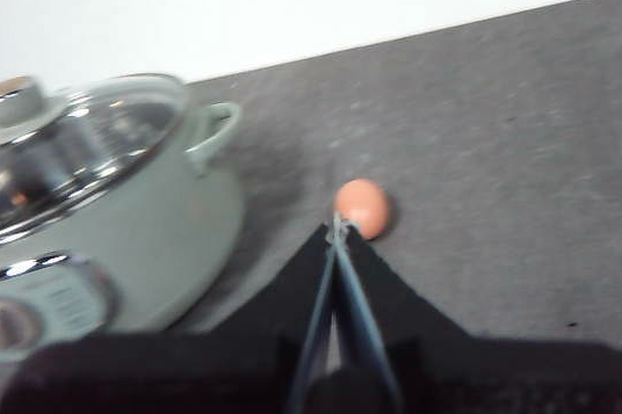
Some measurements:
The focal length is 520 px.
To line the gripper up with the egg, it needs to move 1.8 centimetres to the right.
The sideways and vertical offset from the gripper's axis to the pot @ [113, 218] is 14.6 centimetres to the left and 10.0 centimetres down.
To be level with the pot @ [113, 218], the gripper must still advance 17.9 centimetres.
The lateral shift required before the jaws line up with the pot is 14.6 centimetres to the left.
